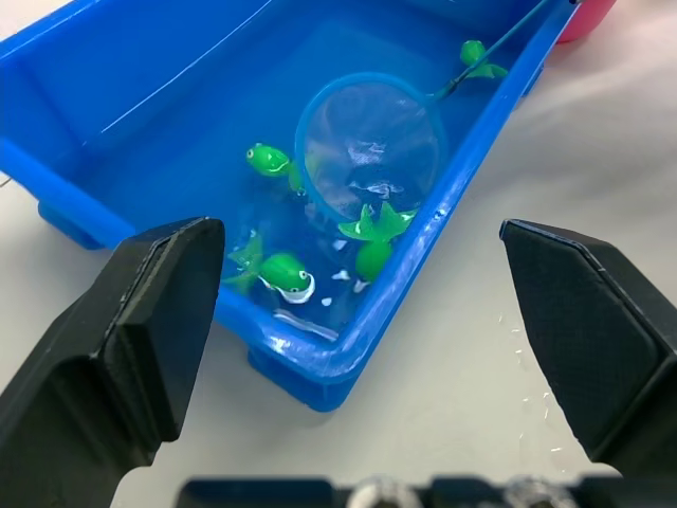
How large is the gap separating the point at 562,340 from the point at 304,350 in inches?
2.75

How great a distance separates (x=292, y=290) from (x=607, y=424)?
5.39 inches

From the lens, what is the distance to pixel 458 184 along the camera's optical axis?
158 millimetres

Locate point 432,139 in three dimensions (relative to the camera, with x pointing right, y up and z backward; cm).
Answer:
(4.8, 5.7, -20.8)

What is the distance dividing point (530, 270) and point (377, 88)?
13.6cm

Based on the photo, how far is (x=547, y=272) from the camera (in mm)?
82

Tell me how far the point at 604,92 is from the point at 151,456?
0.351 meters

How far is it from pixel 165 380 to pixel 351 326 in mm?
71

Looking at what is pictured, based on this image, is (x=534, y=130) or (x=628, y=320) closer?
(x=628, y=320)

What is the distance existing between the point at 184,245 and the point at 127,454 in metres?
0.034

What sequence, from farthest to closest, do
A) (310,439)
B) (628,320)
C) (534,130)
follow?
(534,130) > (310,439) > (628,320)

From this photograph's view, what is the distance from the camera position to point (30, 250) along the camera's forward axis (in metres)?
0.210

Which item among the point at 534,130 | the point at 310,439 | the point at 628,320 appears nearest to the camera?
the point at 628,320

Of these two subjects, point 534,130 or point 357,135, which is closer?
point 357,135

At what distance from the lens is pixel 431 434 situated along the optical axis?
18.4 cm

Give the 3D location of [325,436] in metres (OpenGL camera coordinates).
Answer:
(-0.005, -0.080, -0.181)

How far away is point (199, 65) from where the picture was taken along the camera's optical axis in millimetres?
250

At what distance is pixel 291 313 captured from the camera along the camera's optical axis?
189 millimetres

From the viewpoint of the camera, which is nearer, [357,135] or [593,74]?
[357,135]

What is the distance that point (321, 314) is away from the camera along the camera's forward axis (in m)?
0.191

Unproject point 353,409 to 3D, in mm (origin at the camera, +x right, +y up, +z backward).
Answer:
(8, -70, -186)

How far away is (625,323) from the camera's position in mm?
61

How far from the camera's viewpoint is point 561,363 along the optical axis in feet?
0.256
